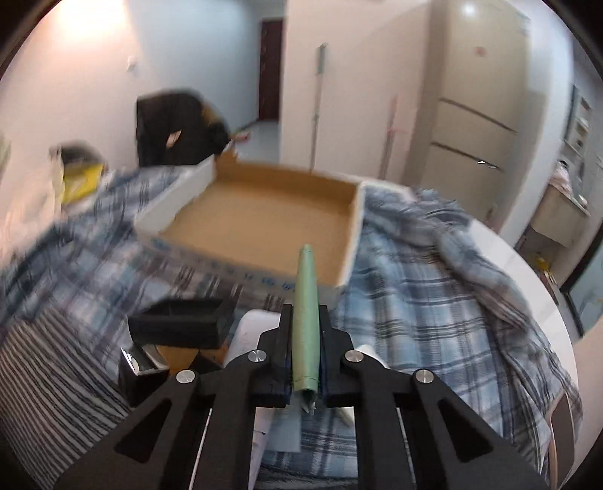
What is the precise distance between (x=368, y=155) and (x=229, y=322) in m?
1.619

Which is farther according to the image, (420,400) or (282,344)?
(282,344)

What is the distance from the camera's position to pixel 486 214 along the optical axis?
1.088 meters

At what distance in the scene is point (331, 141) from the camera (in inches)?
59.14

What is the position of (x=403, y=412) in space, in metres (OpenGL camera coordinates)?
(0.036, -0.057, -0.062)

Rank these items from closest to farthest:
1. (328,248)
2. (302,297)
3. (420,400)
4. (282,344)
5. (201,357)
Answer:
(420,400) → (282,344) → (302,297) → (201,357) → (328,248)

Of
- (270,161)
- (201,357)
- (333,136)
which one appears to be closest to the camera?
(201,357)

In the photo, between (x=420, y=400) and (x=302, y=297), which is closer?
(x=420, y=400)

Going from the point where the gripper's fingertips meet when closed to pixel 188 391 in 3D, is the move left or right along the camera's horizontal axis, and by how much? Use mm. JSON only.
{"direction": "left", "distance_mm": 36}

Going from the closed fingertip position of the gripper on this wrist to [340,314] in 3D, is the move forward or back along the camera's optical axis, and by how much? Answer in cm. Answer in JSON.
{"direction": "forward", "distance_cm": 7.5}

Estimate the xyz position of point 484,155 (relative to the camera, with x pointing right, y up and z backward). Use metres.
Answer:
(0.993, 0.519, -0.873)

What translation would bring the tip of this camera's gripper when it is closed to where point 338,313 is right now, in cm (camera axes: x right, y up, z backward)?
(3.3, -2.0, -7.6)

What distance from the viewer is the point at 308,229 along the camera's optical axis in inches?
11.16

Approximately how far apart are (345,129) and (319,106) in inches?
9.54

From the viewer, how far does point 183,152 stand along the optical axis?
122.0 centimetres

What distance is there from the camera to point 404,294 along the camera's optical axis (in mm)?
223

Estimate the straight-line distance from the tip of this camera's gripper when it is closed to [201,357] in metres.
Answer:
0.079

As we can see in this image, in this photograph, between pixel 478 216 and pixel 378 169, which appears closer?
pixel 478 216

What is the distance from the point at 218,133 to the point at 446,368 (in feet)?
5.035

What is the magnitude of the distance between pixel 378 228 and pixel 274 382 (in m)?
0.273

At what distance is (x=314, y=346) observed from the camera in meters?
0.086

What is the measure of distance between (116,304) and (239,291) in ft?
0.463

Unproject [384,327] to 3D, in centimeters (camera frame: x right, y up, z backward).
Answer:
(7.6, -6.9, -19.3)

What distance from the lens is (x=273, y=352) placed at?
8.3 cm

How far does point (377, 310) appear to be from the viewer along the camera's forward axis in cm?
20.8

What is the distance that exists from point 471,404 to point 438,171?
122.2 cm

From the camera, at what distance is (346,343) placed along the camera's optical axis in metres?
0.088
